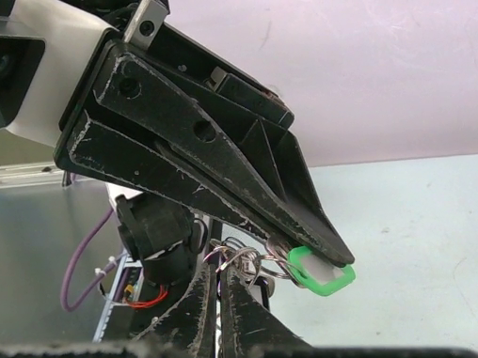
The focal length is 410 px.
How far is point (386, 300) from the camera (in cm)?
49.8
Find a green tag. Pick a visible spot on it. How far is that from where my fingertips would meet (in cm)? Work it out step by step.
Where the fingertips would meet: pixel (220, 271), depth ≈ 14.9 cm
Green tag: pixel (325, 279), depth ≈ 16.6 cm
Ahead = object depth − fingertip depth = 16.6 − 14.9 = 1.7 cm
Right of the fingertips ≈ 4.3 cm
Down from the fingertips ≈ 0.5 cm
Total distance = √(ahead² + right² + down²) = √(1.7² + 4.3² + 0.5²) = 4.7 cm
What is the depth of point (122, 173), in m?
0.169
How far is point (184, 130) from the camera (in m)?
0.160
